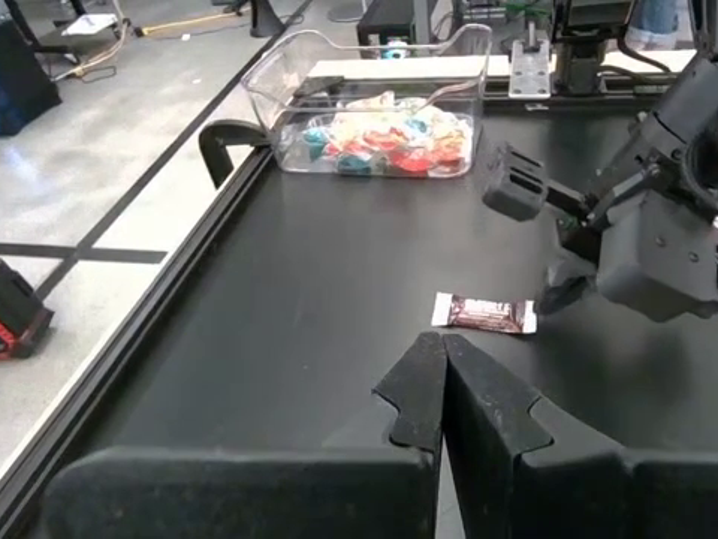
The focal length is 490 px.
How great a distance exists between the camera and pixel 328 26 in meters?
3.59

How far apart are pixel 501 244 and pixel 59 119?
11.143 feet

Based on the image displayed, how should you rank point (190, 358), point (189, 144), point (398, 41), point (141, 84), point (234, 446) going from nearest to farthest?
point (234, 446)
point (190, 358)
point (398, 41)
point (189, 144)
point (141, 84)

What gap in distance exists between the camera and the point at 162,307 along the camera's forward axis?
44.3 centimetres

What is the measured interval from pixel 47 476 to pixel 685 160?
0.44 metres

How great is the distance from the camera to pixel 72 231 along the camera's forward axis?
212.5 centimetres

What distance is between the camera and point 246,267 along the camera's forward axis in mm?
471

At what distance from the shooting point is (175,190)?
7.347 ft

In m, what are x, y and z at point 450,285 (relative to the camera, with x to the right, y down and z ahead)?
(0.079, 0.013, 0.407)

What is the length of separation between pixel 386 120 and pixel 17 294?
148.5cm

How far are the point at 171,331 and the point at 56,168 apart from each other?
263.0 centimetres

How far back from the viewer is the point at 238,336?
41.0 cm

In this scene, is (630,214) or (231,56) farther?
(231,56)

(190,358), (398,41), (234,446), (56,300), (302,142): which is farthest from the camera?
(398,41)

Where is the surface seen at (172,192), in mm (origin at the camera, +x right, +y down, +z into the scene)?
(-825, -344, 2233)

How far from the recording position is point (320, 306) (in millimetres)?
417

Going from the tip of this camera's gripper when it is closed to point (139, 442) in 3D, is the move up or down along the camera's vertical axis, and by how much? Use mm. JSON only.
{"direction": "down", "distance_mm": 102}

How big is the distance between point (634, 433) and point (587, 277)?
103 millimetres

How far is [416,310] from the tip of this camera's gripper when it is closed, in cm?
28.8

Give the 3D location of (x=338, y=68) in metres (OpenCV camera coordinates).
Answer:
(-0.030, -0.311, 0.754)

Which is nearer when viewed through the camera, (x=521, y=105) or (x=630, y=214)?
(x=630, y=214)

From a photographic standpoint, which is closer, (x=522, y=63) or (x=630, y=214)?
(x=630, y=214)

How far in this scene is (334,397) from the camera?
0.35 metres

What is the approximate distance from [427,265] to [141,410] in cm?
25.4

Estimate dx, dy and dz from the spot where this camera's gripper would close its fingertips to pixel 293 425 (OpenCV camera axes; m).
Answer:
(-0.063, 0.088, 0.230)

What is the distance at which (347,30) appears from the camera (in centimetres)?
345.0

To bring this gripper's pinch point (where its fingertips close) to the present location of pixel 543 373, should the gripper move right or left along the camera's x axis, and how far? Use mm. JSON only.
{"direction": "right", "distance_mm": 111}
